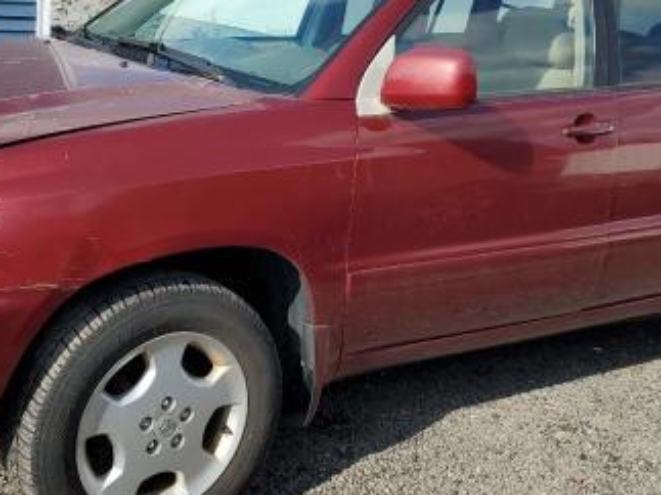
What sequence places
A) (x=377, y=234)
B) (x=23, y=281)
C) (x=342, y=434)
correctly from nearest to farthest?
(x=23, y=281)
(x=377, y=234)
(x=342, y=434)

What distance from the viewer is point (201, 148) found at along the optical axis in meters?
2.88

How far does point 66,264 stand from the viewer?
2663mm

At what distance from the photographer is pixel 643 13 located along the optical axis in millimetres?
4074

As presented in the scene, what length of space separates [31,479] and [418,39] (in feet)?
5.83

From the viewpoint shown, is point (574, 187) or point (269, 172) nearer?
point (269, 172)

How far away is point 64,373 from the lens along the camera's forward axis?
2732 millimetres

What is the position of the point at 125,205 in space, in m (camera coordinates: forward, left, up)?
(2.73, 0.53, 0.11)

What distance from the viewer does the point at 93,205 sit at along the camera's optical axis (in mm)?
2677

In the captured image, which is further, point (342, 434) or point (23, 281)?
point (342, 434)

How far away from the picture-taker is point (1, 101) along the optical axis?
295cm

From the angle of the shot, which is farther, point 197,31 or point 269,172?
point 197,31

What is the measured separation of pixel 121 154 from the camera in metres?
2.75

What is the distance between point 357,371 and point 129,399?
863mm

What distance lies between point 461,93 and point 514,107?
21.2 inches

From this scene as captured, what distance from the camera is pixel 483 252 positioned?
357cm

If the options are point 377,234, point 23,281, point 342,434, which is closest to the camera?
point 23,281

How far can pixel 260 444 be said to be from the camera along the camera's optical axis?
3.16 meters

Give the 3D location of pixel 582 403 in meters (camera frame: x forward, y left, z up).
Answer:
(4.39, -1.03, -0.64)

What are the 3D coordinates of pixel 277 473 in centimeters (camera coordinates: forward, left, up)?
(356, 18, -75)

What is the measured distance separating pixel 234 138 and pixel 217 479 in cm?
100

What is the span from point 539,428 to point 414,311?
94 centimetres

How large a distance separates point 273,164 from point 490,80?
0.99 m
